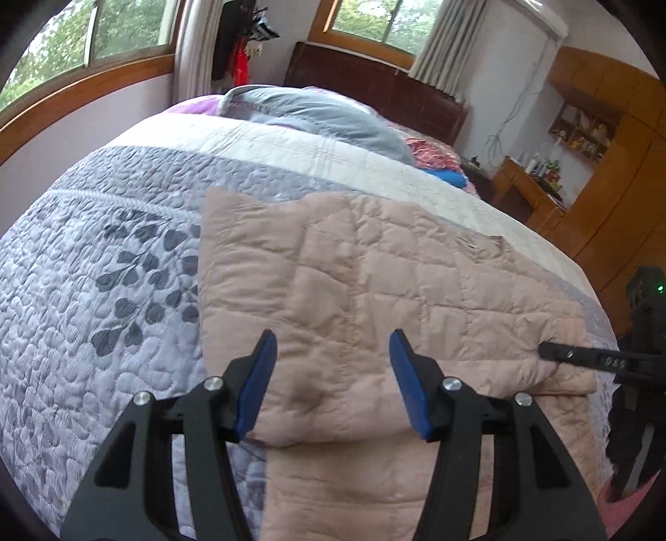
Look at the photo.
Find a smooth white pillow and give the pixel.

smooth white pillow not visible

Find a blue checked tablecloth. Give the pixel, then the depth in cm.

not in this picture

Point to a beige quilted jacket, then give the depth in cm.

[375, 291], 21 cm

